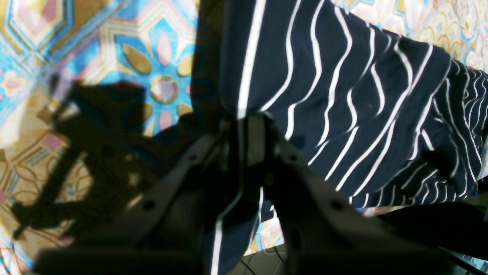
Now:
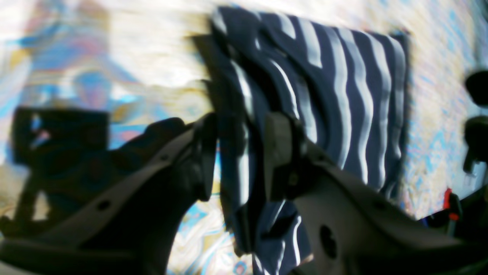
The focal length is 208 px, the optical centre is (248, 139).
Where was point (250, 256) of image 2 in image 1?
hidden
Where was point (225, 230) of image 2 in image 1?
hidden
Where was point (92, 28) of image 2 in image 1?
out of view
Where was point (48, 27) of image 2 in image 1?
out of view
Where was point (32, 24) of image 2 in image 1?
out of view
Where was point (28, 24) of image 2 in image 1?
out of view
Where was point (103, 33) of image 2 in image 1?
out of view
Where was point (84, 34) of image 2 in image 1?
out of view
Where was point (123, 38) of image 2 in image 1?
out of view
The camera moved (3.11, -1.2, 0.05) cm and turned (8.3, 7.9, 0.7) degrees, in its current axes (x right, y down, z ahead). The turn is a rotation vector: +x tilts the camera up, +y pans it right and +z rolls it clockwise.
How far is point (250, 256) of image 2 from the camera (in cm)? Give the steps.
Match in image 1: hidden, so can't triangulate
Estimated depth ≈ 18.9 cm
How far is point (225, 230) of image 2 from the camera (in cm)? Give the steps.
Match in image 1: hidden, so can't triangulate
Estimated depth ≈ 18.0 cm
